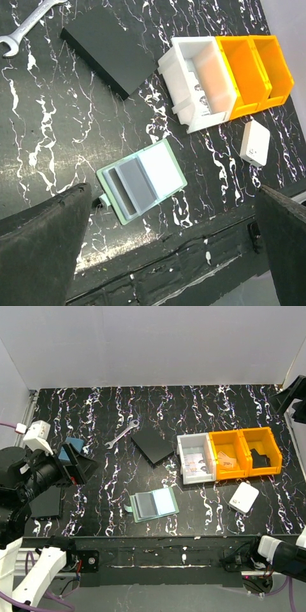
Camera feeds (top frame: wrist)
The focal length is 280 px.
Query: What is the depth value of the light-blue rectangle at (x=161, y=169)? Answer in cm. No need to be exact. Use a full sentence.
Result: The light-blue rectangle at (x=161, y=169) is at a depth of 53 centimetres.
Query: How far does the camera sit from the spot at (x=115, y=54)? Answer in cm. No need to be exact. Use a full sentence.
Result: The range from the camera to the spot at (x=115, y=54) is 52 centimetres.
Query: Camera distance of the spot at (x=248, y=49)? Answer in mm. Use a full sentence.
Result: In this image, the depth of the spot at (x=248, y=49) is roughly 648 millimetres.
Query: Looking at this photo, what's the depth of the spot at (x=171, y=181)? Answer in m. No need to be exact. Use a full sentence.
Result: The spot at (x=171, y=181) is at a depth of 0.53 metres.
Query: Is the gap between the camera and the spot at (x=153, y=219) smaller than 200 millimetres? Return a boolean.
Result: false
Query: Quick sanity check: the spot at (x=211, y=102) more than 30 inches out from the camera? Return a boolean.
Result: false
